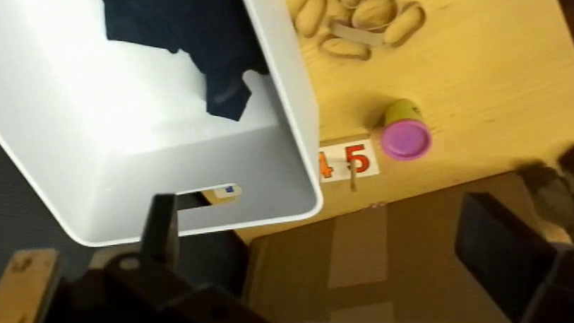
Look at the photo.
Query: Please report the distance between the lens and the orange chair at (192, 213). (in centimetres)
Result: Not in frame.
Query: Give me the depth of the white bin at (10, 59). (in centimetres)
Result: 50
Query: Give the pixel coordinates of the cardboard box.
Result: (434, 263)
